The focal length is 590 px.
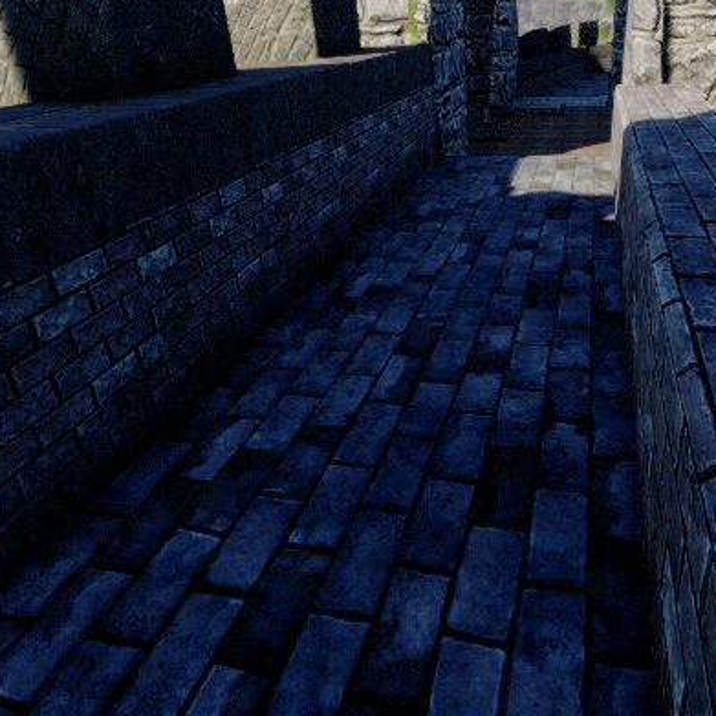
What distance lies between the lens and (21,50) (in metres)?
4.03

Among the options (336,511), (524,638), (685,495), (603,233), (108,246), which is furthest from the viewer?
(603,233)

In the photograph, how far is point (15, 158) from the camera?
2610 mm

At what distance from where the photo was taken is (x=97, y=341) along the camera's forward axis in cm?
317

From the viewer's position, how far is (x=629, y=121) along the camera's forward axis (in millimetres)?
5093

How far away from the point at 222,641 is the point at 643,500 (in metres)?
1.78

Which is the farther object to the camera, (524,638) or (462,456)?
(462,456)

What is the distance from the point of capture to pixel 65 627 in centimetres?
263

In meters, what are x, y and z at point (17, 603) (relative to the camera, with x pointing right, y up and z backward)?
(-1.34, -0.96, -2.77)

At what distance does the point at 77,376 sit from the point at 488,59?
49.8 feet

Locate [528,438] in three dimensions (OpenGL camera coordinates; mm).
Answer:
(925, -420, -3118)

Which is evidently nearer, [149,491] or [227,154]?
[149,491]

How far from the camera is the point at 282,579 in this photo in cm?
266

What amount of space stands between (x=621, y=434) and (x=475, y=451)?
786 millimetres

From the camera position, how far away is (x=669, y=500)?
1.80 meters

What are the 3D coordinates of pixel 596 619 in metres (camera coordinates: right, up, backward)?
(0.91, -0.98, -2.25)

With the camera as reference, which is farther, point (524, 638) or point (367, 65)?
point (367, 65)

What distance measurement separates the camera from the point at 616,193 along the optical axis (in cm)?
583

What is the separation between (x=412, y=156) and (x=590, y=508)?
237 inches

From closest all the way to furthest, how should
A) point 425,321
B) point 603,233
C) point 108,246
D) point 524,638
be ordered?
1. point 524,638
2. point 108,246
3. point 425,321
4. point 603,233

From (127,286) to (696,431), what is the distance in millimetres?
2819

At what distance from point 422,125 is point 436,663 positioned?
7.18m

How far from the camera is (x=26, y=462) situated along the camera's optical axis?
2910 mm
